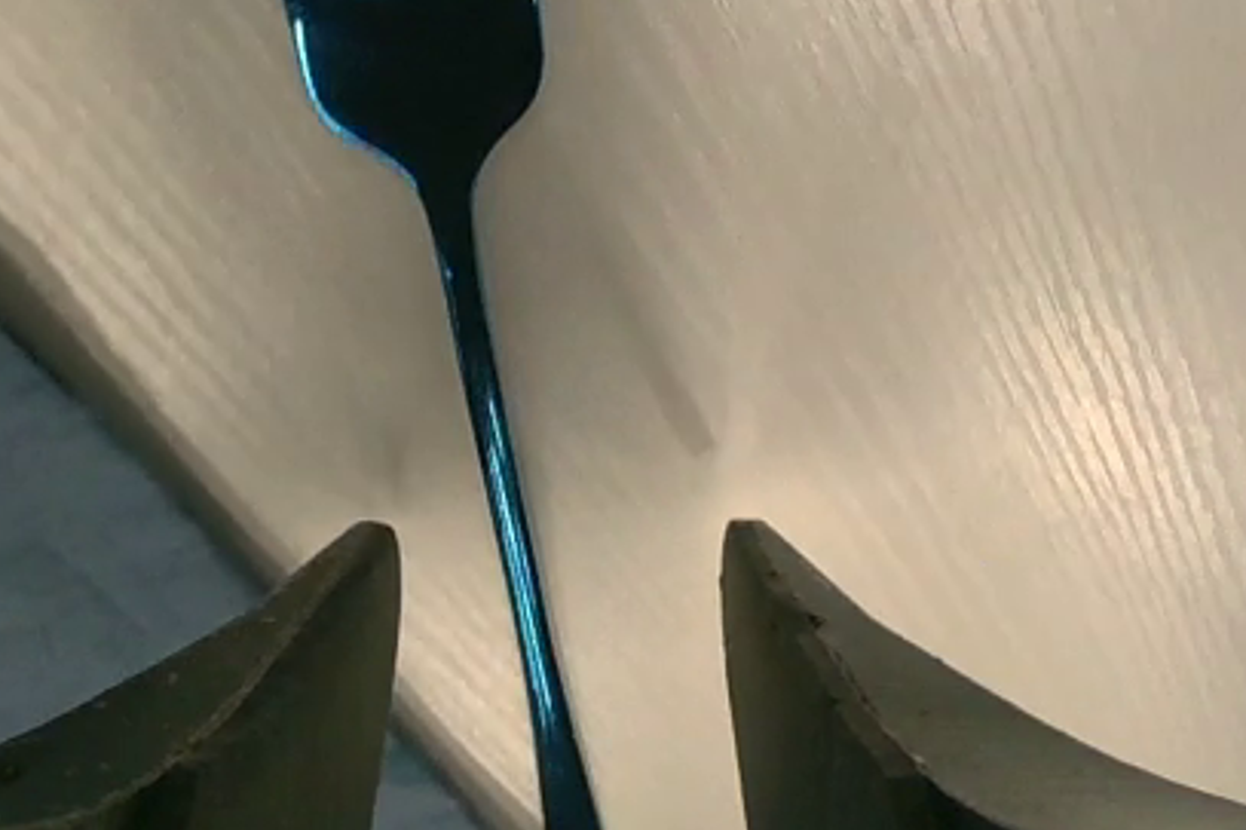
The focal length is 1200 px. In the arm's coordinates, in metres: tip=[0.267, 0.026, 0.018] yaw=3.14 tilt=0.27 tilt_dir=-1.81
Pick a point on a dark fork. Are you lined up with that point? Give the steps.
Dark fork: at (414, 32)
Spot straight below the gripper: (554, 501)
Error right in the picture ≈ -0.014 m
Error up in the picture ≈ 0.063 m
Picture right, in the arm's axes = (cos(yaw), sin(yaw)) = (cos(3.14), sin(3.14)) = (-1.000, 0.002)
Picture up, in the arm's axes = (-sin(yaw), cos(yaw)) = (-0.002, -1.000)
Move = error right * picture right + error up * picture up = -0.014 * (-1.000, 0.002) + 0.063 * (-0.002, -1.000) = (0.014, -0.063) m
New position = tip + move = (0.267, 0.026) + (0.014, -0.063) = (0.281, -0.037) m
Distance to move = sqrt(0.014^2 + (-0.063)^2) = 0.065 m
Lined up (within 0.02 m)? 0.065 >= 0.02, so no
